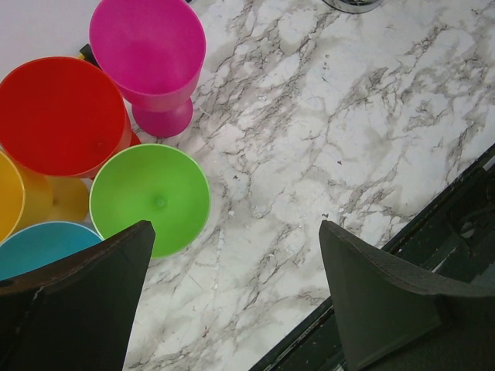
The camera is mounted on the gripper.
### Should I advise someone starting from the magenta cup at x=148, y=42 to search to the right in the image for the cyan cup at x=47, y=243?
no

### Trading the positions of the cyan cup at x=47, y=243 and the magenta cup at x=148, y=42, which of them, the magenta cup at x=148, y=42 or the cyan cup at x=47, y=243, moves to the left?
the magenta cup

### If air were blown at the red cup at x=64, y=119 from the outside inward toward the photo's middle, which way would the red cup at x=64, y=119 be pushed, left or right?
right

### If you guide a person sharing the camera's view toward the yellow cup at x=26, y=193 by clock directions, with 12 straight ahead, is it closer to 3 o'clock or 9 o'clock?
9 o'clock

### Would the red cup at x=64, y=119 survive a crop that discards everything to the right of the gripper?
yes

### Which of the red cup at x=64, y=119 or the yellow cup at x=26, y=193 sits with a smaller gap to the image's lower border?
the yellow cup

